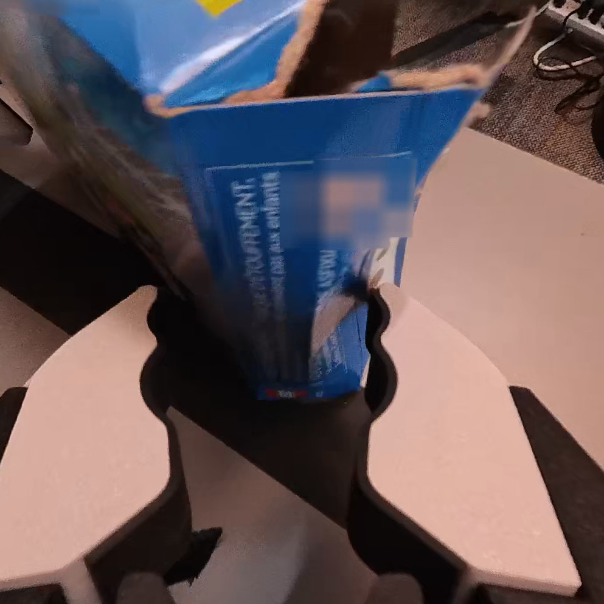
Between the surface at x=574, y=8 and the surface at x=399, y=437, the greater distance from the camera belongs to the surface at x=574, y=8.
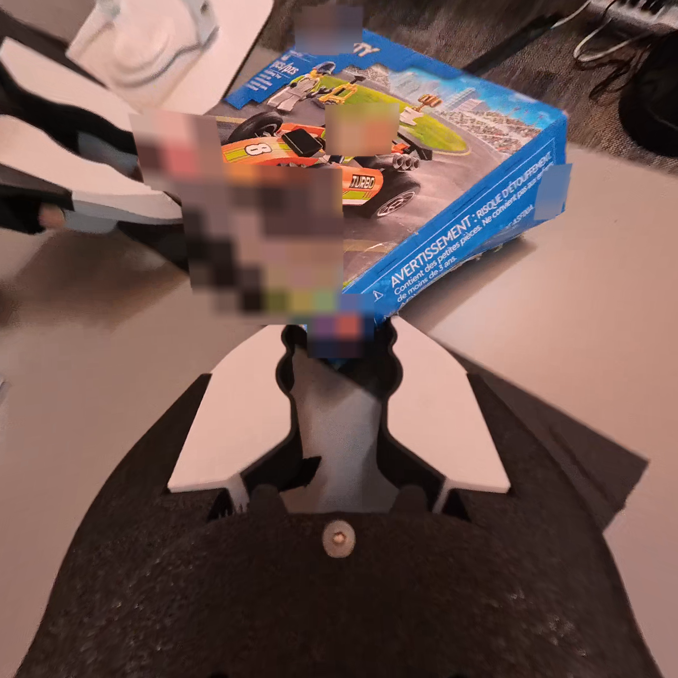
Between the surface at x=109, y=27 and the surface at x=118, y=644, the greater distance from the camera belongs to the surface at x=109, y=27.
